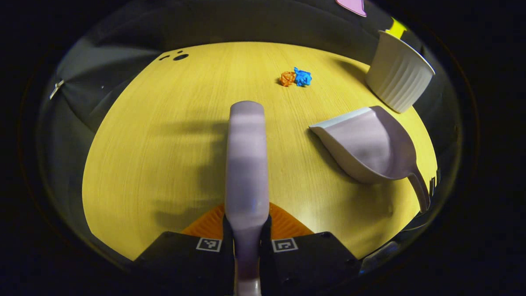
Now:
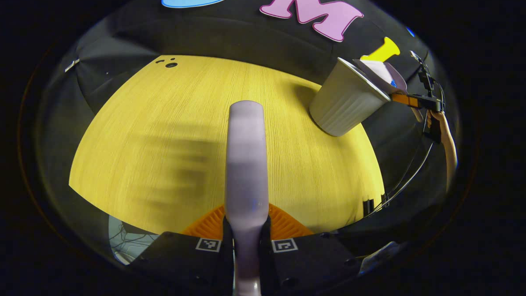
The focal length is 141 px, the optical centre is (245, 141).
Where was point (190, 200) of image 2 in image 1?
hidden
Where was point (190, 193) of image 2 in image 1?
hidden
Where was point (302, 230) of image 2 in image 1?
on the gripper
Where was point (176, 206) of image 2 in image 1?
hidden
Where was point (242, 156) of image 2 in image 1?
moved
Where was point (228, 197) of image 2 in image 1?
on the gripper
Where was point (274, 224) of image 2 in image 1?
on the gripper
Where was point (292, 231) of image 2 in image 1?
on the gripper
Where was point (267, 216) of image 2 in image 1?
on the gripper
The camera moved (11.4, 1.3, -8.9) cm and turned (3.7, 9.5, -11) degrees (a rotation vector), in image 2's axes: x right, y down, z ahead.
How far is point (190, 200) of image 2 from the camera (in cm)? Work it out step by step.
In image 1: hidden, so can't triangulate
Depth by eye ~ 23.9 cm
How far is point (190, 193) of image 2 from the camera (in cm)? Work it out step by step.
In image 1: hidden, so can't triangulate
Depth by eye ~ 24.7 cm
